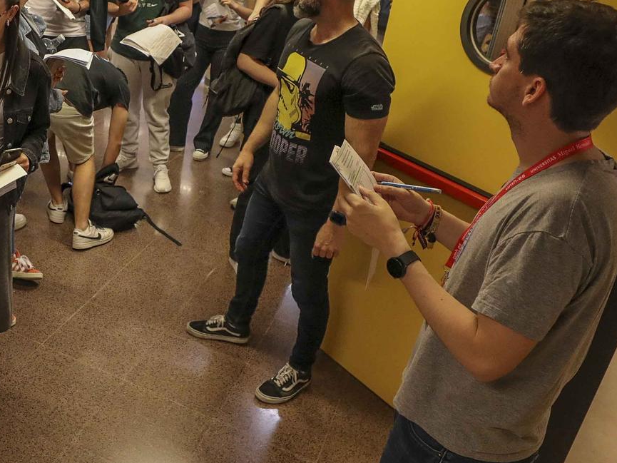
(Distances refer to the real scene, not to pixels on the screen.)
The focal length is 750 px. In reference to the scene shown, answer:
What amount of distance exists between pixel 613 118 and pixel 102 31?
352 cm

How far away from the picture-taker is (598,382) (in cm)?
296

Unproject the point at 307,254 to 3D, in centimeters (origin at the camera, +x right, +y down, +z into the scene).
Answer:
(-2, 10, 323)

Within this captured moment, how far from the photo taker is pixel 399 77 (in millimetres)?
3274

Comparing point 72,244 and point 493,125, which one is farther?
point 72,244

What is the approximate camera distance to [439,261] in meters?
3.20

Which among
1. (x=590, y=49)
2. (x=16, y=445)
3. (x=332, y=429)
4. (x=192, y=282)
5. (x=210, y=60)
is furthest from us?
(x=210, y=60)

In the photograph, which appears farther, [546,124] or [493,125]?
[493,125]

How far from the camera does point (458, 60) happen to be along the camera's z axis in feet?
10.00

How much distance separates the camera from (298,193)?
311 cm

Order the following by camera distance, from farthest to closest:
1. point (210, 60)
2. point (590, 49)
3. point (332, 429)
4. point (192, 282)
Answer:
point (210, 60)
point (192, 282)
point (332, 429)
point (590, 49)

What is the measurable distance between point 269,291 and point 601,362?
6.21 ft

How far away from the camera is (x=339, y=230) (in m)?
2.91

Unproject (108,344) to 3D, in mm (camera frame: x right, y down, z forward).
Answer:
(-982, 555, 3561)

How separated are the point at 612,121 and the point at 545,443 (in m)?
1.24

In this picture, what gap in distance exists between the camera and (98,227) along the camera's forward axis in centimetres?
455

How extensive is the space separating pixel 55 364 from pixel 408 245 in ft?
6.93

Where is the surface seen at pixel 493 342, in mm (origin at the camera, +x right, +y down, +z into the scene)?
(360, 222, 1626)

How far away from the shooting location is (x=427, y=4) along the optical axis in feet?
10.2

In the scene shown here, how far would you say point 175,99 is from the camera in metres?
5.61

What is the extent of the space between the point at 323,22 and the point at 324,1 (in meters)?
0.10

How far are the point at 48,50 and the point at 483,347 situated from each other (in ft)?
9.45

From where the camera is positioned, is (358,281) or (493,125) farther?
(358,281)
